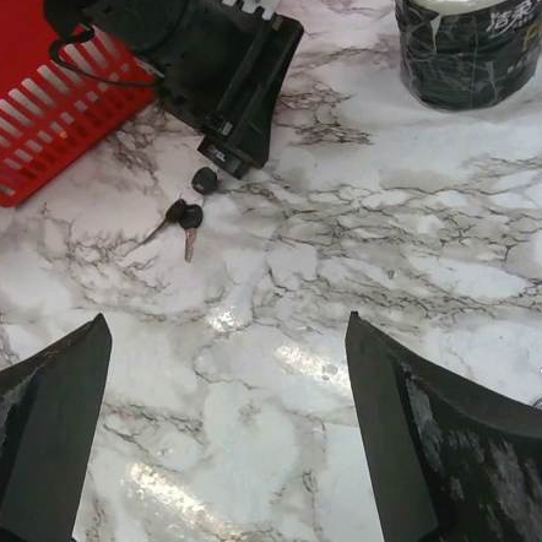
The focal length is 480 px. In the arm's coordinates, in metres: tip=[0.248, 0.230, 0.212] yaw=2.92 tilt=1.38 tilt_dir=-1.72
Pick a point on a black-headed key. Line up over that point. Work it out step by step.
Black-headed key: pixel (191, 218)
Where the gripper would land: (344, 434)
Gap right in the picture ≈ -0.113 m
Gap up in the picture ≈ 0.188 m
Picture right, in the arm's axes = (cos(yaw), sin(yaw)) = (cos(2.92), sin(2.92)) = (-0.976, 0.220)
Picture up, in the arm's axes = (-sin(yaw), cos(yaw)) = (-0.220, -0.976)
Move = gap right * picture right + gap up * picture up = -0.113 * (-0.976, 0.220) + 0.188 * (-0.220, -0.976) = (0.069, -0.208) m
Goal = tip + move = (0.248, 0.230) + (0.069, -0.208) = (0.317, 0.022) m
Distance to move = sqrt(0.069^2 + (-0.208)^2) = 0.219 m
Lined up already (within 0.02 m)? 0.219 >= 0.02, so no
